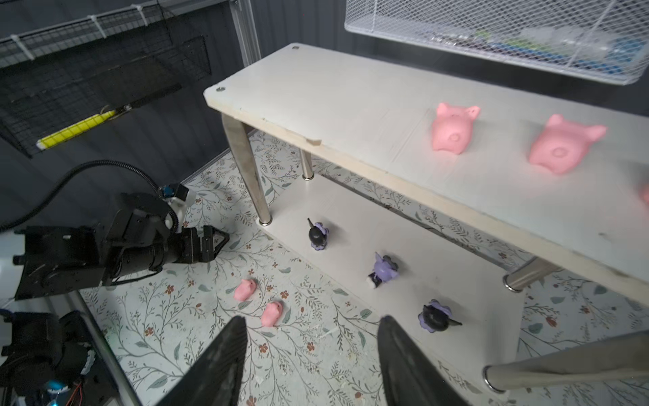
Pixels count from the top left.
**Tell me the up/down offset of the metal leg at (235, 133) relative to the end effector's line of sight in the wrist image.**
I'd say 1.4 centimetres up.

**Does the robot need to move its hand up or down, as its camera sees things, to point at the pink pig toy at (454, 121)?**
Up in the wrist-cam view.

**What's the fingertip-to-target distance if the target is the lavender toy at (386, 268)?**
33.2 centimetres away.

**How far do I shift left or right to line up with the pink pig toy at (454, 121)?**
Should be 11.9 centimetres right.

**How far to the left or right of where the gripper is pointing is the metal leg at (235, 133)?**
11.2 centimetres left, more or less.

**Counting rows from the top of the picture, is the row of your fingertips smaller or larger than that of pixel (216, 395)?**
The row number is smaller for the fingertips.

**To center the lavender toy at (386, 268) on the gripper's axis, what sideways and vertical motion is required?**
Move the gripper 13.1 centimetres right and 19.2 centimetres down.

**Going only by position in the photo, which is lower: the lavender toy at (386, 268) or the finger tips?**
In the photo, the finger tips appear lower than the lavender toy at (386, 268).

